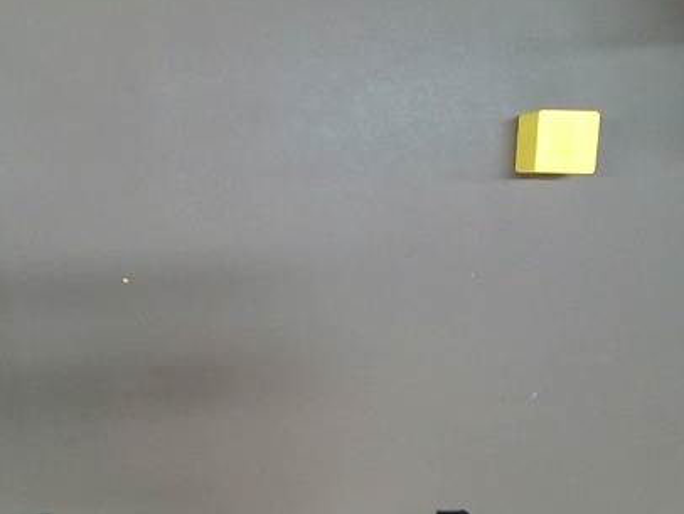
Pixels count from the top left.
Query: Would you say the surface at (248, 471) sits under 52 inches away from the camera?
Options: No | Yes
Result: Yes
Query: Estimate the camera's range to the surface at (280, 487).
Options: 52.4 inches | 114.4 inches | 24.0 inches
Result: 24.0 inches
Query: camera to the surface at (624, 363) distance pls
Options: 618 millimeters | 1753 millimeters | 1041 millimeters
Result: 618 millimeters
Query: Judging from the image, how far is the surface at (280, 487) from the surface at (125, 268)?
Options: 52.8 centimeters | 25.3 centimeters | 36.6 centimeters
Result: 25.3 centimeters
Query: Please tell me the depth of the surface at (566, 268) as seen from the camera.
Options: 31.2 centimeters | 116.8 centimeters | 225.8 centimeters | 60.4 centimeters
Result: 60.4 centimeters
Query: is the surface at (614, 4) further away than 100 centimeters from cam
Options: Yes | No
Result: No
